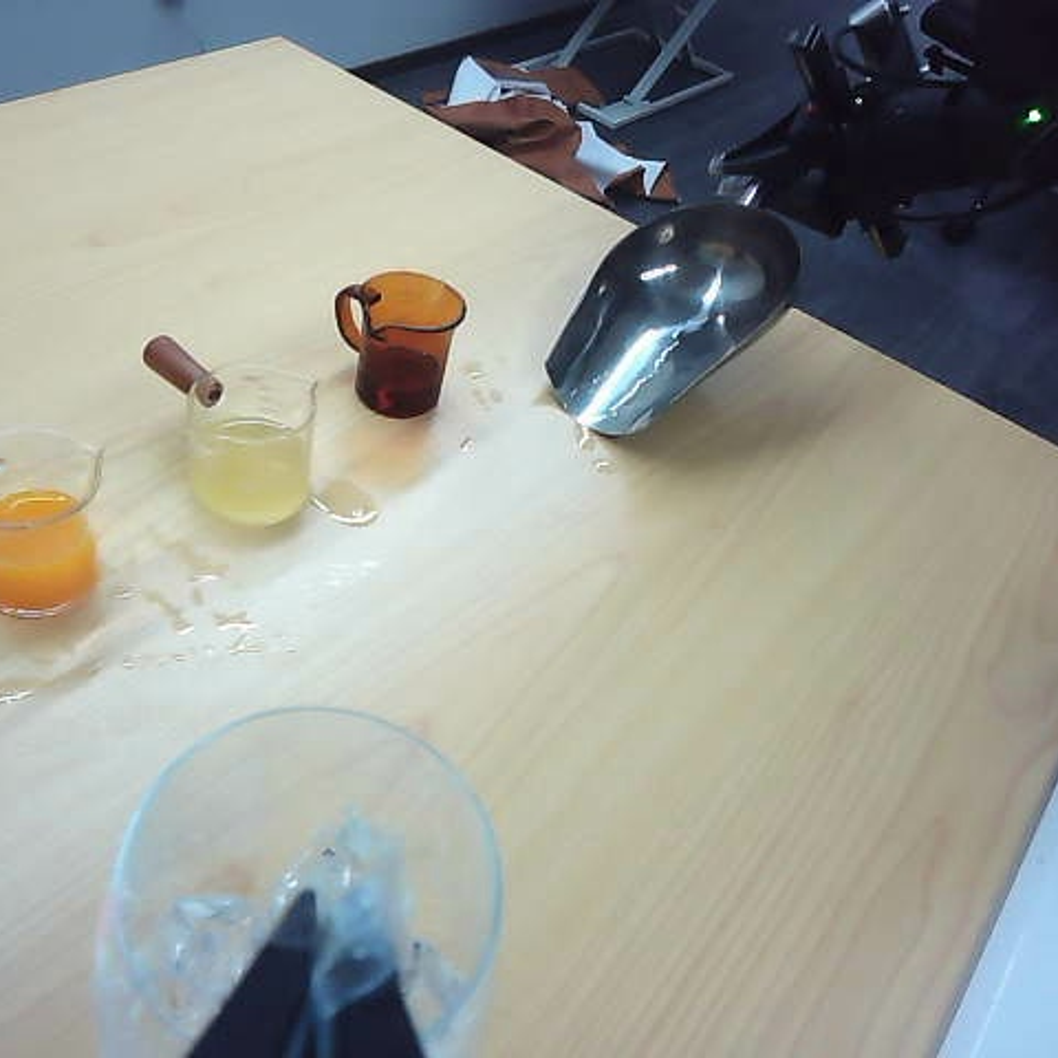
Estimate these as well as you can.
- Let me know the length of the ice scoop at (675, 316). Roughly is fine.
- 17 cm
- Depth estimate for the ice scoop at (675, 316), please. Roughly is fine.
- 60 cm
